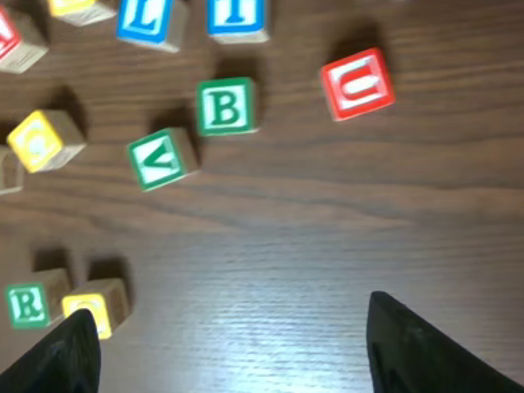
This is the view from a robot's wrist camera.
Q1. how much do we shift the wrist sideways to center the fingers on the green block at (225, 96)
Give it in inches. Format: JSON Positive means left.
A1. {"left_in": -0.1}

Q2. From the wrist camera view, how far is the yellow block at (37, 144) from the fingertips, in inches? Format: JSON
A2. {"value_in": 8.7}

Q3. Along the approach axis only, how far from the fingertips to the green block at (225, 96), in inches? Format: JSON
A3. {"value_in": 6.6}

Q4. Wrist camera view: which way, up or down, to aim the gripper at the green block at (225, 96)? Format: JSON
A4. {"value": "up"}

